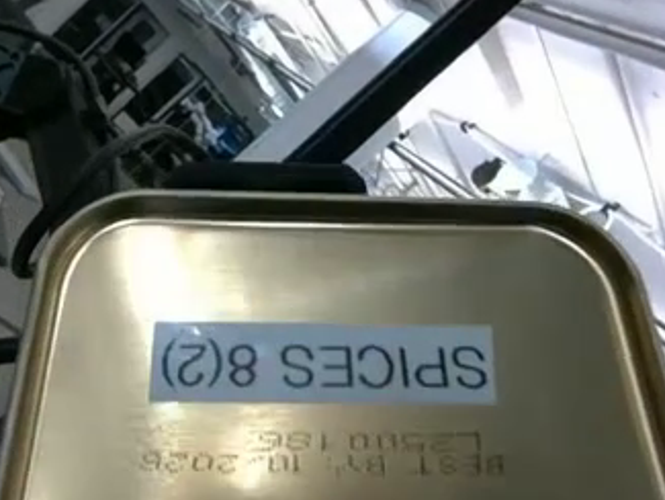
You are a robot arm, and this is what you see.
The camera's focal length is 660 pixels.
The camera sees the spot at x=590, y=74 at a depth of 143.2 in.
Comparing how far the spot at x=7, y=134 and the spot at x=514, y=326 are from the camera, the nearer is the spot at x=514, y=326.
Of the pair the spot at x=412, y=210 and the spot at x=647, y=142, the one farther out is the spot at x=647, y=142.
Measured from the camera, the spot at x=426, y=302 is 2.9 in away.
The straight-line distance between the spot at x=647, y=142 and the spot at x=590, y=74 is 17.8 in.
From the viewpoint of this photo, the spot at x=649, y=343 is 2.9 in away.
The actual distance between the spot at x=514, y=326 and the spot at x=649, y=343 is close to 0.6 in.
